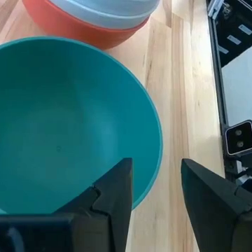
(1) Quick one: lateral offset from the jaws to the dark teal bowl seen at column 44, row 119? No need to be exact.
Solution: left: 10 centimeters
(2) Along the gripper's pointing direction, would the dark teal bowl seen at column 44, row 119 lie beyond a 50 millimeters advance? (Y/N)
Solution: Y
